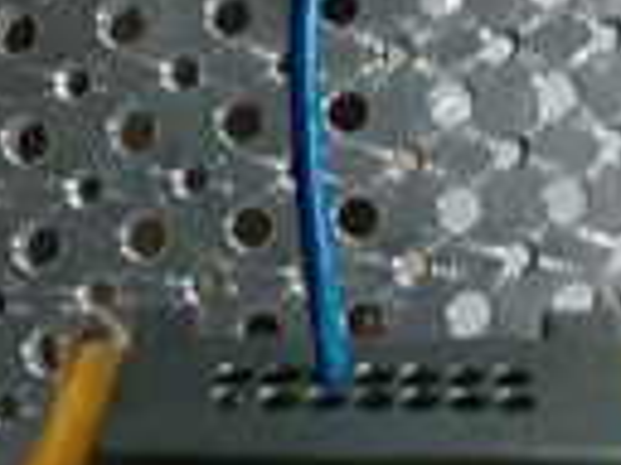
Prompt: closest to cam between pixel column 317, row 443 and pixel column 104, row 147?
Response: pixel column 317, row 443

Prompt: What's the distance to the black connector at column 356, row 399 from the camera position? (in mm) Just the number.
Response: 113

Prompt: Where along the depth axis is pixel column 492, row 259, counting from the camera? (in mm) Just the number.
Response: 285

Prompt: Pixel column 16, row 157 is less than 460 millimeters from camera, true? Answer yes or no.
Response: Yes.

Prompt: Is pixel column 375, row 404 nearer to the point the photo was taken from than pixel column 473, row 244? Answer yes or no.
Response: Yes.

Prompt: From the camera, how far is pixel column 473, row 176? (in mm) Just the number.
Response: 284

Prompt: Distance of the black connector at column 356, row 399 relative to pixel column 16, row 157? (in mm) Just the number.
Response: 189

